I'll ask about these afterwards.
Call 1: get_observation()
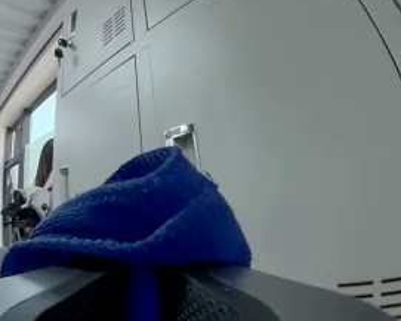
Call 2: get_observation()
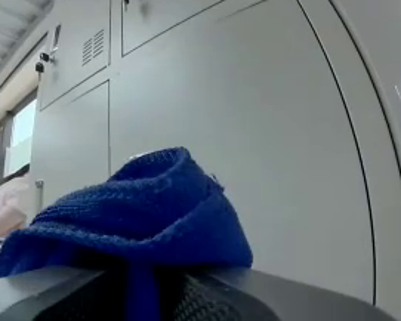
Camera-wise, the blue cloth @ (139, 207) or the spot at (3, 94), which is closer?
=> blue cloth @ (139, 207)
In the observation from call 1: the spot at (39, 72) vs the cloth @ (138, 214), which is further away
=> spot at (39, 72)
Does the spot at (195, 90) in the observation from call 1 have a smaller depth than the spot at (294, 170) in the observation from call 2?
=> No
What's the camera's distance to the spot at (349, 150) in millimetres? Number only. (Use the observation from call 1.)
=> 181
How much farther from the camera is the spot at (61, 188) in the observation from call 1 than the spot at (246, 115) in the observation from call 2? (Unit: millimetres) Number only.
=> 171
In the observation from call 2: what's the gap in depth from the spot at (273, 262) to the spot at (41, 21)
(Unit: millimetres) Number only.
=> 1139
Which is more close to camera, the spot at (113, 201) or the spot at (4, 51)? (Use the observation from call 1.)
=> spot at (113, 201)
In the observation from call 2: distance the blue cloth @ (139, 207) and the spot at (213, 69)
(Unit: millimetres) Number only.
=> 212
